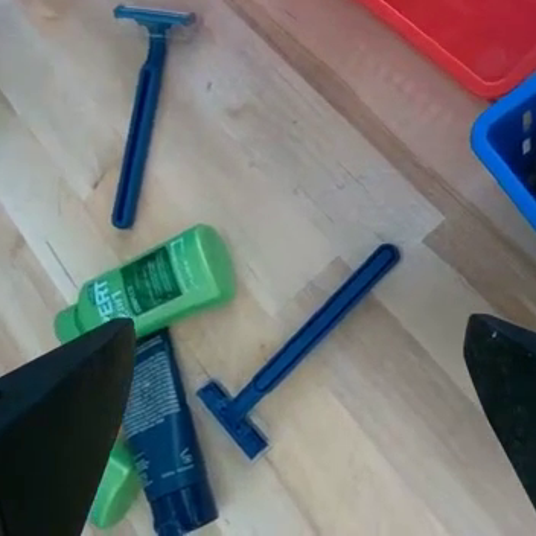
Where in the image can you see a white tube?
I can't see the white tube here.
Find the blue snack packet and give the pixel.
There isn't a blue snack packet in this view.
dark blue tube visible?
Yep.
